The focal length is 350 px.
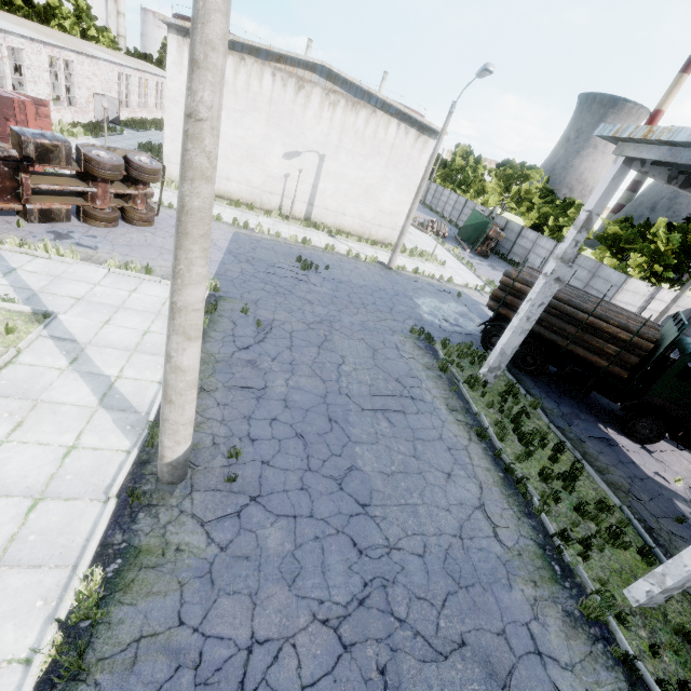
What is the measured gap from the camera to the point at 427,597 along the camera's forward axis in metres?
5.93

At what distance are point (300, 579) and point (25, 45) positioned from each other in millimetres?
34281

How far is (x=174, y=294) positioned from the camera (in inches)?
170

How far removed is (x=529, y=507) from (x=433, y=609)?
4.00 meters

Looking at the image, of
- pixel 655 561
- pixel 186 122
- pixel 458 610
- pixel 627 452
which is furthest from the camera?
pixel 627 452

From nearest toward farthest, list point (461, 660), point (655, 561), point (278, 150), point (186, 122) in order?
point (186, 122)
point (461, 660)
point (655, 561)
point (278, 150)

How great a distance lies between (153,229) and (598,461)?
1935 centimetres

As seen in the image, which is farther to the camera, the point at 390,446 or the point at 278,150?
the point at 278,150

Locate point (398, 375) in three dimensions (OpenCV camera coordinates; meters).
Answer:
(1.79, 1.00, 11.60)

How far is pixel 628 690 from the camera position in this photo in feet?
18.7

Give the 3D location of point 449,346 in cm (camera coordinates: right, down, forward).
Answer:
(446, 2, 1480)

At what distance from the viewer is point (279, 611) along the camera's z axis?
512cm

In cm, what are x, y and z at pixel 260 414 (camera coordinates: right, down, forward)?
(-202, 164, 825)

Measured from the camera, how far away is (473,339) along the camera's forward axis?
16.2 m

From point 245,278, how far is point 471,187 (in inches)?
2024

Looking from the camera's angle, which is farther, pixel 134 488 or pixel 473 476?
pixel 473 476

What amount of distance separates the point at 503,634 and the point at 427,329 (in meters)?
11.2

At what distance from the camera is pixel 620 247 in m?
29.4

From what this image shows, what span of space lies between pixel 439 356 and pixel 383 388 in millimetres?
4024

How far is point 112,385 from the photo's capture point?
7.60 meters

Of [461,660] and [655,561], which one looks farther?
[655,561]

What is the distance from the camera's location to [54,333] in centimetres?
827

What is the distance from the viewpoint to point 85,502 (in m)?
5.53
